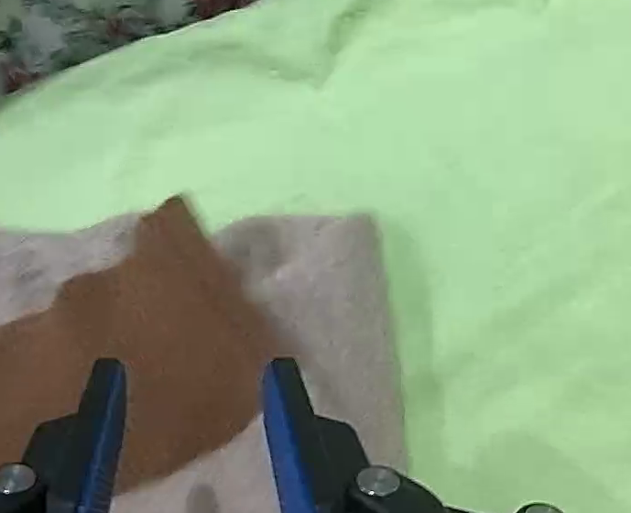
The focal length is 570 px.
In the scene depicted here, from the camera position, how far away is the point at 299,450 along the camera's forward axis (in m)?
0.093

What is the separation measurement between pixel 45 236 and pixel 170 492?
0.128m

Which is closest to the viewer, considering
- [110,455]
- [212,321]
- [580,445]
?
[110,455]

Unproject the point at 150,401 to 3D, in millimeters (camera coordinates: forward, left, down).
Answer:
(176, 53, 49)

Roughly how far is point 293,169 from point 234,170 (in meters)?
0.028

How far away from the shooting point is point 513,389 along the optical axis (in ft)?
0.520

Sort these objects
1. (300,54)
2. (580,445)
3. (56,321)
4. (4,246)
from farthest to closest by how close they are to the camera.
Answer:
(300,54) > (4,246) > (56,321) > (580,445)

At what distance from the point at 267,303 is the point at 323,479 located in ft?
0.337

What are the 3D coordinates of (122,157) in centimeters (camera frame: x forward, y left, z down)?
(26.5, 9.5, -5.0)

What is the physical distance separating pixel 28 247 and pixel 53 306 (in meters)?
0.035

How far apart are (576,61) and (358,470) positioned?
19.3 cm

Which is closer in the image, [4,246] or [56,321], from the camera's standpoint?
[56,321]

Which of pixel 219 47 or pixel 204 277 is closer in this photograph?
pixel 204 277

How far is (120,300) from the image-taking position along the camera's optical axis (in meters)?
0.190

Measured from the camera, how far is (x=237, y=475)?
0.544 ft

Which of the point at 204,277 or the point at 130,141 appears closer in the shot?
the point at 204,277

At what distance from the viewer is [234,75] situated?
0.269 m

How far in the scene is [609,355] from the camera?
152mm

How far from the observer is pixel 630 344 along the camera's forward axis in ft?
0.493

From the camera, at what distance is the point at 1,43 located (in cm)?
28.5

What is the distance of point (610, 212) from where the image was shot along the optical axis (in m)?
0.173

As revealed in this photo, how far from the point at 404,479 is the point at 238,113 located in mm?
211

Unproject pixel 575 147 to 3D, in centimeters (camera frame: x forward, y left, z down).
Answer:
(19.0, -9.8, -3.8)
